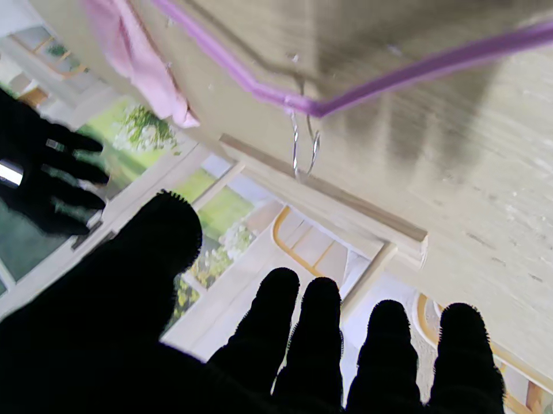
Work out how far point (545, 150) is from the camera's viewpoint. It's roughly 149 mm from the lens.
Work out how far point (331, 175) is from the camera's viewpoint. It's roughly 312 mm from the lens.
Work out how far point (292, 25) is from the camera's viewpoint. It's roughly 195 mm from the lens.
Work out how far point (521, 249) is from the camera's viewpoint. It's roughly 215 mm from the lens.
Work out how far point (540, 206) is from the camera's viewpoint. It's roughly 177 mm from the lens.
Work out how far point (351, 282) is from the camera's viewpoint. It's roughly 558 mm from the lens.
